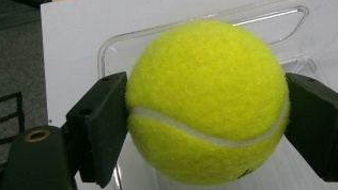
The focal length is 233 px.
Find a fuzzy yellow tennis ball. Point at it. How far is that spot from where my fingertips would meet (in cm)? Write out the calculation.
Where the fingertips would meet: pixel (200, 98), depth ≈ 10.8 cm
Fuzzy yellow tennis ball: pixel (206, 100), depth ≈ 7.7 cm
Ahead = object depth - fingertip depth = 7.7 - 10.8 = -3.1 cm
Right of the fingertips ≈ 0.1 cm
Down from the fingertips ≈ 0.2 cm
Total distance = √(ahead² + right² + down²) = √((-3.1)² + 0.1² + 0.2²) = 3.1 cm
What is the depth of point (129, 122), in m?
0.096
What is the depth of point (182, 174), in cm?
8.8
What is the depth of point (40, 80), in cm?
97.0
